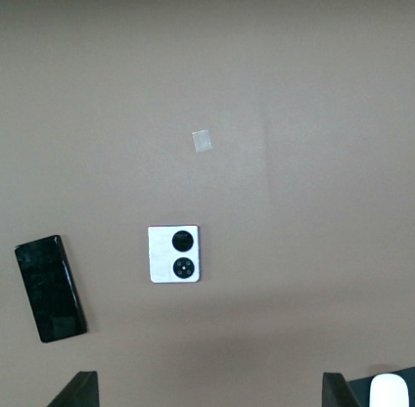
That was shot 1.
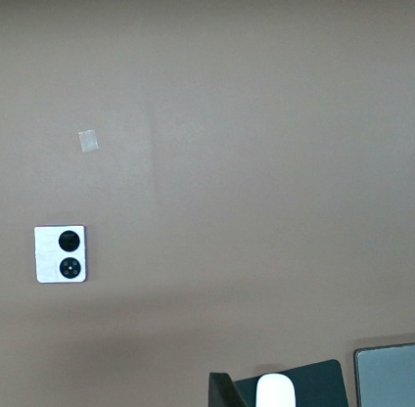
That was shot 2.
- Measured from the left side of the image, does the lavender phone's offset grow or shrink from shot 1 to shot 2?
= shrink
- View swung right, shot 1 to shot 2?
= yes
